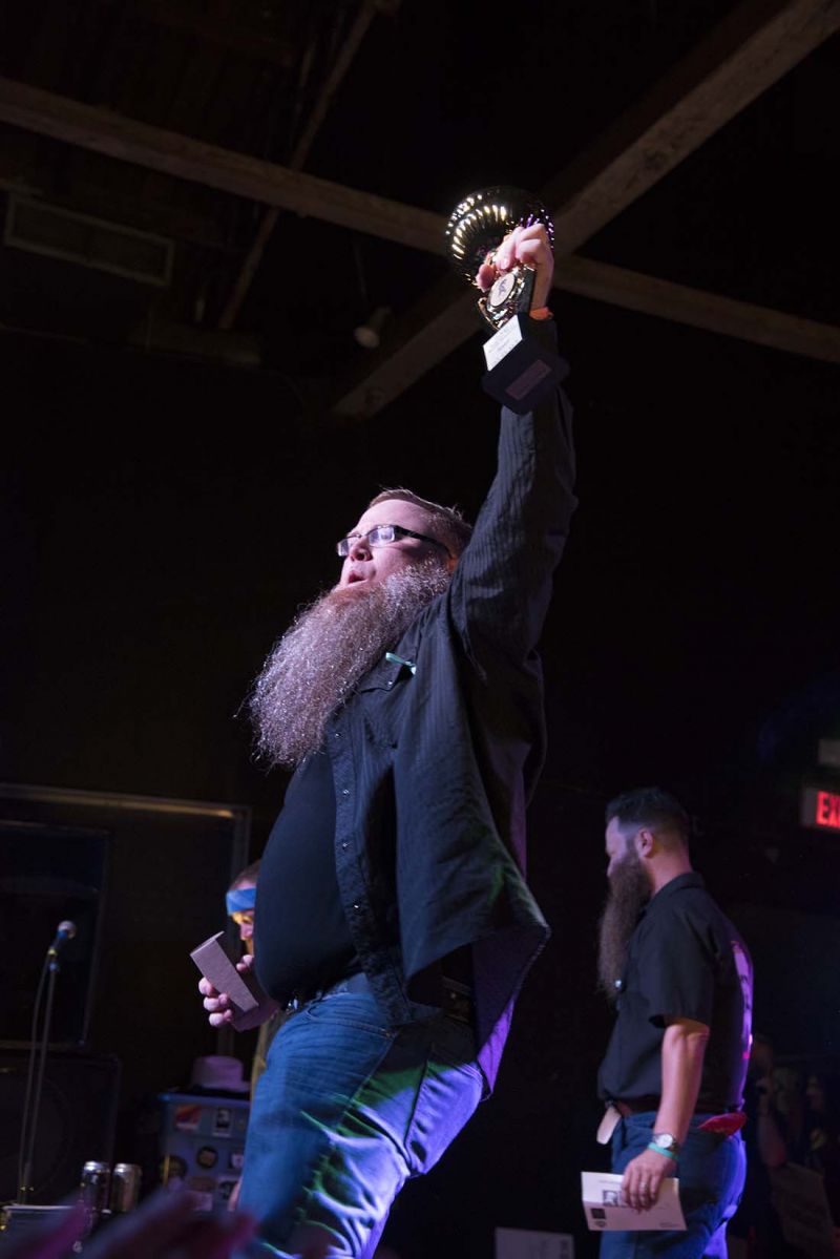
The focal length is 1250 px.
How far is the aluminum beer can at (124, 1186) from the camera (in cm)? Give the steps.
Opposite edges: (126, 1163), (123, 1214)
Physical size across the line of sight: about 22.2 cm
Size in the image = sqrt((126 - 123)^2 + (1214 - 1163)^2) = 51 px
Depth = focal length * physical size / size in the image = 1250 * 22.2 / 51 = 544.1 cm
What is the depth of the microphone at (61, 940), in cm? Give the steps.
Opposite edges: (70, 920), (56, 956)
Physical size across the line of sight: about 17.9 cm
Size in the image = sqrt((70 - 56)^2 + (956 - 920)^2) = 39 px
Depth = focal length * physical size / size in the image = 1250 * 17.9 / 39 = 573.7 cm
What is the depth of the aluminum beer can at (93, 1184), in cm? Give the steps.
Opposite edges: (101, 1161), (96, 1214)
Physical size across the line of sight: about 22.1 cm
Size in the image = sqrt((101 - 96)^2 + (1214 - 1161)^2) = 53 px
Depth = focal length * physical size / size in the image = 1250 * 22.1 / 53 = 521.2 cm
